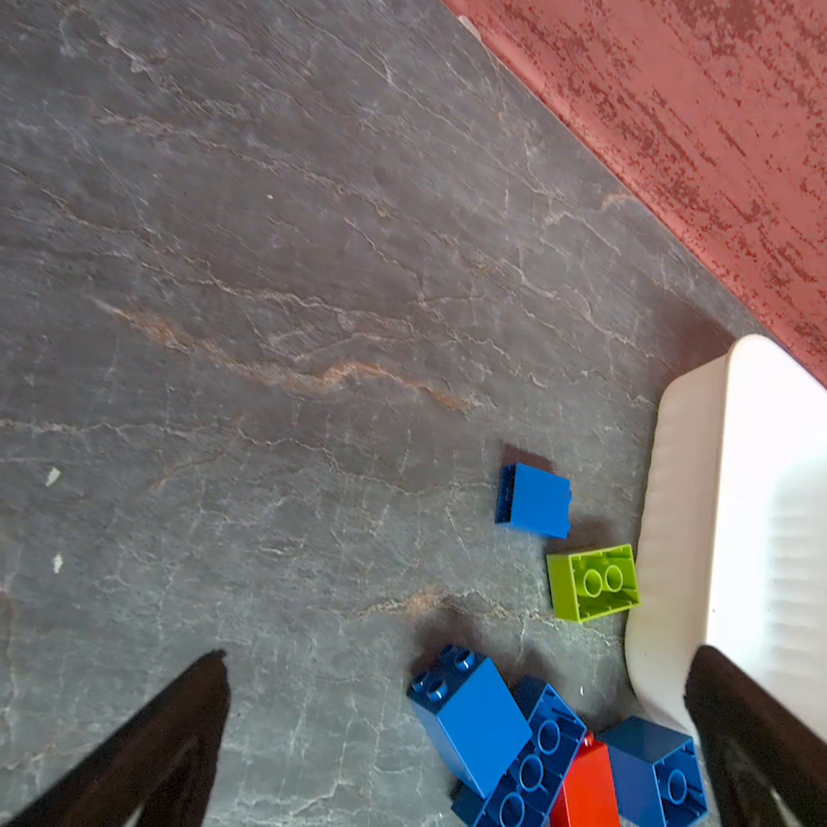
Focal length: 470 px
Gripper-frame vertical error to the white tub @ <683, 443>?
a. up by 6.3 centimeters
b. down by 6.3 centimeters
b. down by 6.3 centimeters
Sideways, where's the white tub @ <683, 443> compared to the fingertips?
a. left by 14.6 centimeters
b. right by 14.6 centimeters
b. right by 14.6 centimeters
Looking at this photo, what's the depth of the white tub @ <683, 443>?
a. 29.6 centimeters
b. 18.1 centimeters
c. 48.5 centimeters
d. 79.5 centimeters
a. 29.6 centimeters
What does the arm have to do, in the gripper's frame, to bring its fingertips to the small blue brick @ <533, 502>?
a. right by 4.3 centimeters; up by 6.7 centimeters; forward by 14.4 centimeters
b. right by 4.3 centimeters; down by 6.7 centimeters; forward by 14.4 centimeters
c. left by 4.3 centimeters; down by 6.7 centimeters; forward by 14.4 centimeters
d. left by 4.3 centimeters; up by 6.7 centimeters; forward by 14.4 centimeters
b. right by 4.3 centimeters; down by 6.7 centimeters; forward by 14.4 centimeters
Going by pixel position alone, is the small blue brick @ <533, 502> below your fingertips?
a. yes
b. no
b. no
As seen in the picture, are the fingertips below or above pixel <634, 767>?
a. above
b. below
a. above
